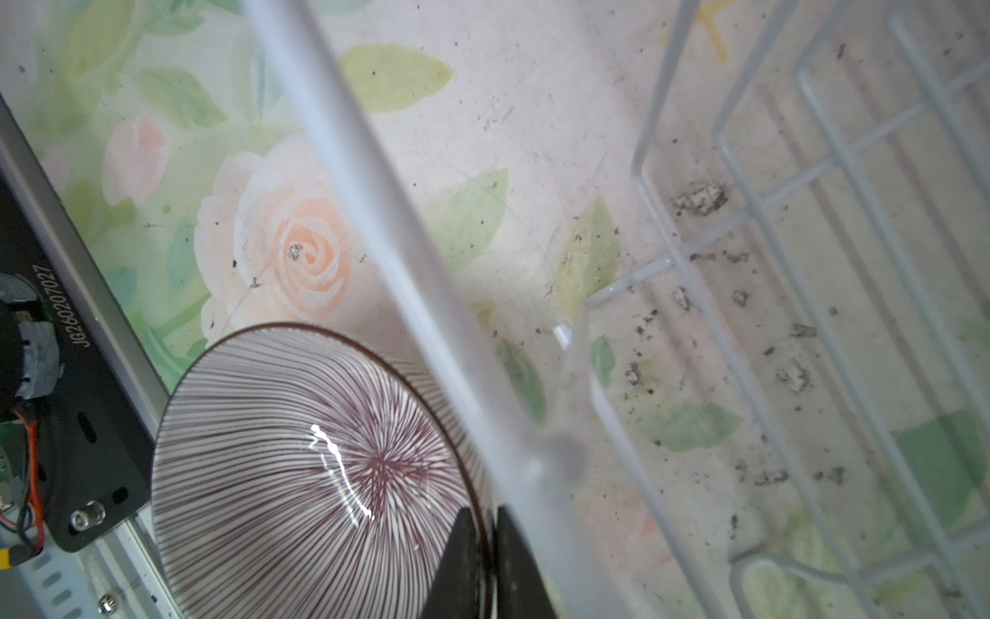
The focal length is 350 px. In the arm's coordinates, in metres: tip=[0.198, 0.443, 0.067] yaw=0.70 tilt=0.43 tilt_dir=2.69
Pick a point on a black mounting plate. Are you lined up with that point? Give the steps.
Black mounting plate: at (80, 375)
Where the gripper would land: (504, 447)
Gap right in the picture ≈ -0.200 m
Gap up in the picture ≈ 0.025 m
Picture right, in the arm's axes = (cos(yaw), sin(yaw)) = (cos(0.70), sin(0.70)) = (0.765, 0.644)
Picture up, in the arm's axes = (-sin(yaw), cos(yaw)) = (-0.644, 0.765)
Move = gap right · picture right + gap up · picture up = -0.200 · (0.765, 0.644) + 0.025 · (-0.644, 0.765) = (-0.169, -0.110) m
New position = tip + move = (0.198, 0.443) + (-0.169, -0.110) = (0.029, 0.333) m
Distance to move = √((-0.169)² + (-0.110)²) = 0.202 m
Lined up (within 0.02 m)? 0.202 ≥ 0.02, so no
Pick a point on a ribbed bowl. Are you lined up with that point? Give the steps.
Ribbed bowl: at (299, 471)
Where the gripper would land: (504, 447)
Gap right in the picture ≈ -0.075 m
Gap up in the picture ≈ -0.004 m
Picture right, in the arm's axes = (cos(yaw), sin(yaw)) = (cos(0.70), sin(0.70)) = (0.765, 0.644)
Picture up, in the arm's axes = (-sin(yaw), cos(yaw)) = (-0.644, 0.765)
Move = gap right · picture right + gap up · picture up = -0.075 · (0.765, 0.644) + (-0.004) · (-0.644, 0.765) = (-0.055, -0.051) m
New position = tip + move = (0.198, 0.443) + (-0.055, -0.051) = (0.143, 0.392) m
Distance to move = √((-0.055)² + (-0.051)²) = 0.075 m
Lined up (within 0.02 m)? 0.075 ≥ 0.02, so no
